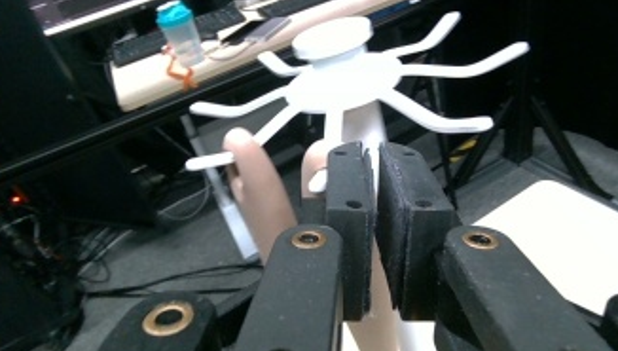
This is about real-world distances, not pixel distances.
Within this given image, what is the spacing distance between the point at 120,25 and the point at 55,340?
1.107 metres

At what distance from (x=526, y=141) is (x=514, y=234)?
1127 mm

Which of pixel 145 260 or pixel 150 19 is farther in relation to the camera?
pixel 145 260

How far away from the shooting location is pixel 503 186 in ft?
5.028

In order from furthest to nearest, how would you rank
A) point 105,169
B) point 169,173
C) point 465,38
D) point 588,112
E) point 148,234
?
point 169,173, point 148,234, point 105,169, point 588,112, point 465,38

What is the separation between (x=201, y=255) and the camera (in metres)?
1.671

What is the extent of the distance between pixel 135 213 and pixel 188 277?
1.222ft

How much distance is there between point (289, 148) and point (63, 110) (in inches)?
39.91

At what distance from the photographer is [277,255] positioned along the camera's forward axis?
0.234 feet

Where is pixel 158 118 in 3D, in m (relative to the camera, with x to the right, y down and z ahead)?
(-0.344, -0.131, 0.979)

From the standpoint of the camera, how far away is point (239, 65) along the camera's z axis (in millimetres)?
1154

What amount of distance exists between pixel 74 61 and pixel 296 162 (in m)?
0.985

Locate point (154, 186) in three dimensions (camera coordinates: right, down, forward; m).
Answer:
(-0.770, 0.058, 2.136)

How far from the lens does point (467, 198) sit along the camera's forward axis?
1531mm

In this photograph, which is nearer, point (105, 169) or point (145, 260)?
point (105, 169)

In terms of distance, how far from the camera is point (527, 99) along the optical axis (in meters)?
1.430

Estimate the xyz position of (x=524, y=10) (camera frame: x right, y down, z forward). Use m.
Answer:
(0.677, -0.519, 1.240)

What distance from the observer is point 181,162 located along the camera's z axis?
6.753ft

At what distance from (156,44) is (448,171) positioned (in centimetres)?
106.7

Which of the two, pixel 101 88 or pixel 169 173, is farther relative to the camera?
pixel 169 173

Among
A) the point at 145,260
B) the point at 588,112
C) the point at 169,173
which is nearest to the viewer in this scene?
the point at 588,112

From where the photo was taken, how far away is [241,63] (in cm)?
115.6

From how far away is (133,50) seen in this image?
53.97 inches
